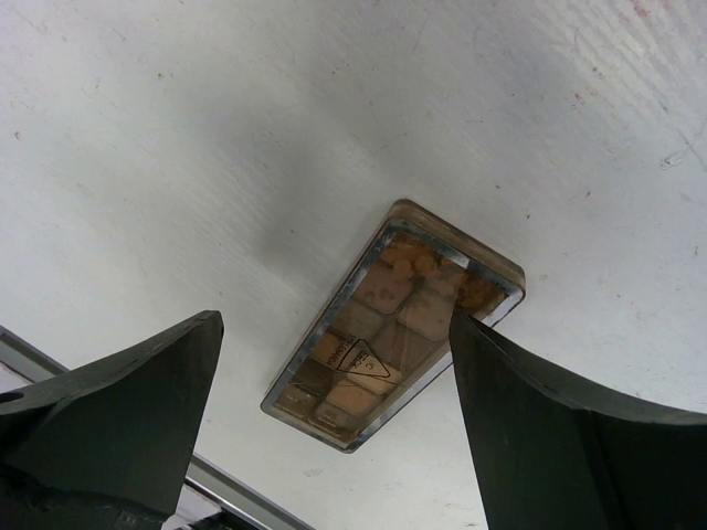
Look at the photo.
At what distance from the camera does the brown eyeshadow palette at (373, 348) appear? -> ~176 mm
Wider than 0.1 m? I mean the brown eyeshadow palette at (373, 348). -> no
